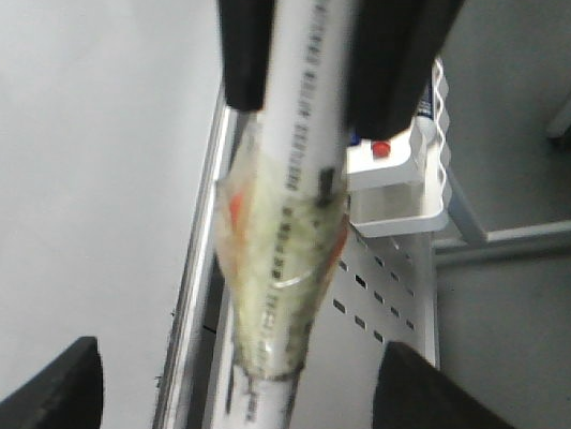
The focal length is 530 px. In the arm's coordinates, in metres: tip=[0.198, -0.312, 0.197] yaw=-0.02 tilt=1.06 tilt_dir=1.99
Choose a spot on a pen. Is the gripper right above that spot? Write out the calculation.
Pen: at (288, 249)
Spot straight below the gripper: (239, 376)
Offset right in the picture ≈ 0.029 m
Offset up in the picture ≈ 0.011 m
Picture right, in the arm's axes = (cos(yaw), sin(yaw)) = (cos(-0.02), sin(-0.02)) = (1.000, -0.020)
Picture up, in the arm's axes = (-sin(yaw), cos(yaw)) = (0.020, 1.000)
Move = offset right × picture right + offset up × picture up = 0.029 × (1.000, -0.020) + 0.011 × (0.020, 1.000) = (0.029, 0.010) m
New position = tip + move = (0.198, -0.312) + (0.029, 0.010) = (0.227, -0.302) m
Distance to move = √(0.029² + 0.010²) = 0.031 m
Lined up (within 0.02 m)? 0.031 ≥ 0.02, so no
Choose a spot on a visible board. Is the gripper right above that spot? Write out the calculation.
Visible board: at (38, 182)
Spot straight below the gripper: (239, 376)
Offset right in the picture ≈ -0.104 m
Offset up in the picture ≈ 0.096 m
Picture right, in the arm's axes = (cos(yaw), sin(yaw)) = (cos(-0.02), sin(-0.02)) = (1.000, -0.020)
Picture up, in the arm's axes = (-sin(yaw), cos(yaw)) = (0.020, 1.000)
Move = offset right × picture right + offset up × picture up = -0.104 × (1.000, -0.020) + 0.096 × (0.020, 1.000) = (-0.102, 0.098) m
New position = tip + move = (0.198, -0.312) + (-0.102, 0.098) = (0.096, -0.214) m
Distance to move = √((-0.102)² + 0.098²) = 0.141 m
Lined up (within 0.02 m)? 0.141 ≥ 0.02, so no
